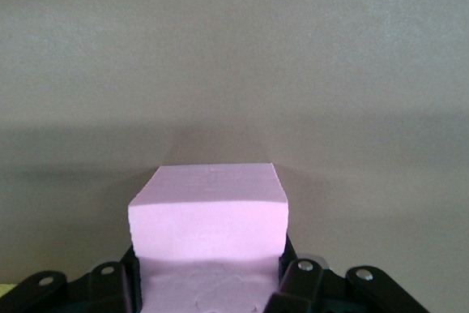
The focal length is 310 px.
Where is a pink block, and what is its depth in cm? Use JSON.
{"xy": [209, 224], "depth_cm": 11.4}
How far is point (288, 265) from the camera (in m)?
0.12
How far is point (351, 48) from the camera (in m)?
0.17
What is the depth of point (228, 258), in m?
0.12
